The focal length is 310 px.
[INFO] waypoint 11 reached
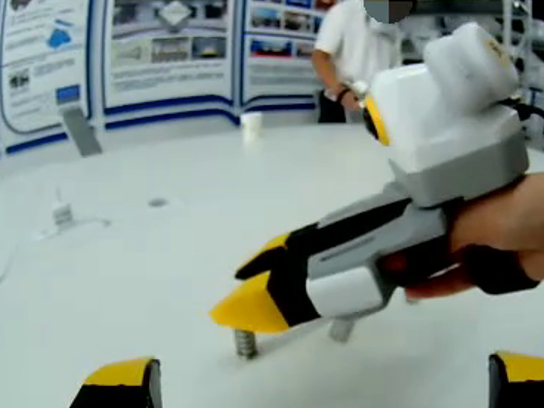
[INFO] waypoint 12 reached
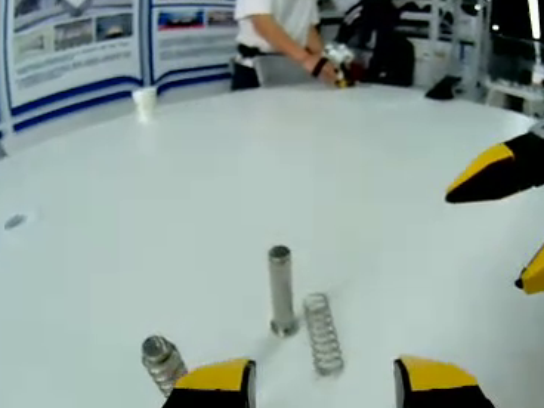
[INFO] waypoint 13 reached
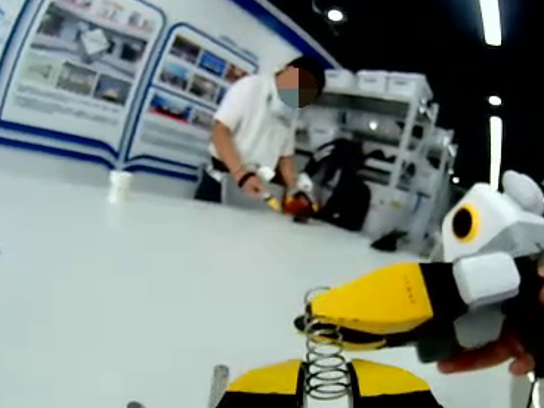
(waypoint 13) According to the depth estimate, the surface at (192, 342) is 0.32 m from the camera.
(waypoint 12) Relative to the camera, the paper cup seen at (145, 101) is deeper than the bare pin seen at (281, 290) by 0.63 m.
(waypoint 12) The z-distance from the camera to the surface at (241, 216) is 0.31 m.
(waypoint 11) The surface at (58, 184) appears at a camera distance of 0.66 m.
